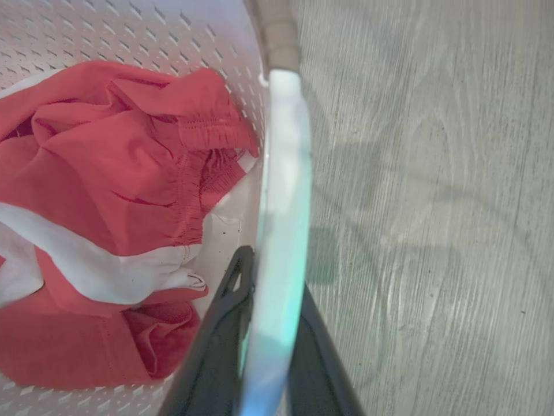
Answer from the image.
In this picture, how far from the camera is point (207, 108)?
~168 millimetres
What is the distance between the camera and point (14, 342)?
~163 millimetres
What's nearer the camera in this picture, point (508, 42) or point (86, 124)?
point (86, 124)
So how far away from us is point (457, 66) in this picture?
~237 millimetres
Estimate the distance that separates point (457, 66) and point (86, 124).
~283 millimetres
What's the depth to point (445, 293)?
~231 millimetres
